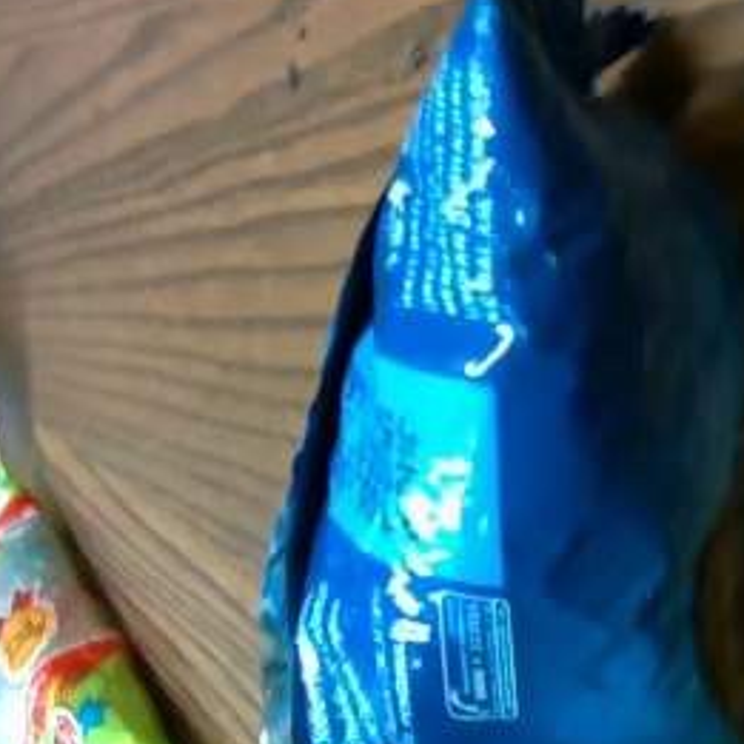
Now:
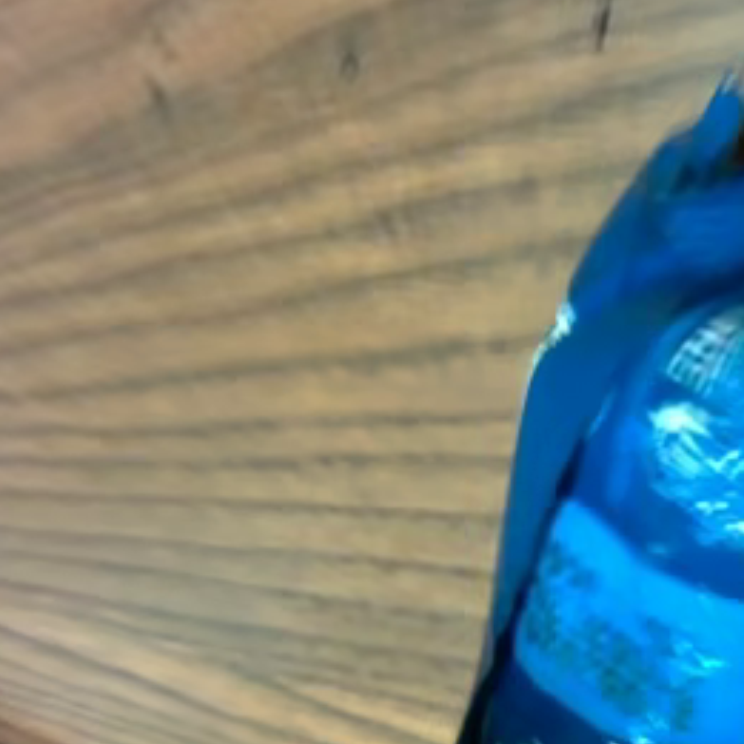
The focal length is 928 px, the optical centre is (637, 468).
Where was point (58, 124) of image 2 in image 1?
[225, 88]
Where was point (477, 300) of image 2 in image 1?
hidden
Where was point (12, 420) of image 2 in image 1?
[168, 340]
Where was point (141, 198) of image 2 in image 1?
[268, 158]
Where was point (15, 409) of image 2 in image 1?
[170, 330]
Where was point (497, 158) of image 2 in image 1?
hidden
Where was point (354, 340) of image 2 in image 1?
hidden
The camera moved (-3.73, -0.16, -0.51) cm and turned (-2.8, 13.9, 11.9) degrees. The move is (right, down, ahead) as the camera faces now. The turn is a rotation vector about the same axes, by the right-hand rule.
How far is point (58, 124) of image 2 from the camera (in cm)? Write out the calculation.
In image 1: (225, 88)
Lens distortion: too large to triangulate
Estimated depth ≈ 15.6 cm
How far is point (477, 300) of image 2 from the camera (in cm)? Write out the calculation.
In image 1: hidden, so can't triangulate
Estimated depth ≈ 12.8 cm
